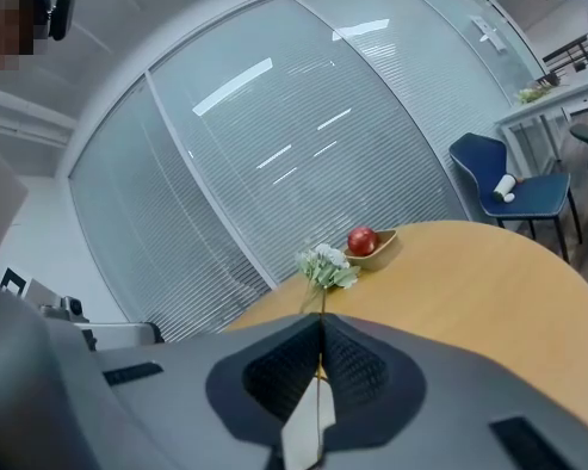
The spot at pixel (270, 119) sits 78.7 cm from the camera.
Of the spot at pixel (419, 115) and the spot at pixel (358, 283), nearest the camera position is the spot at pixel (358, 283).
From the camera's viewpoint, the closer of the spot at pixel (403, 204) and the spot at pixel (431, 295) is the spot at pixel (431, 295).
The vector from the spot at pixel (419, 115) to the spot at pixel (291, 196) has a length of 82.0 cm.
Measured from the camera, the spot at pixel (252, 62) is 74.9 cm away.
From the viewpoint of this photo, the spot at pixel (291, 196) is 82.5 cm away.
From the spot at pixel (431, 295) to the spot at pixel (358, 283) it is 19.2 cm.
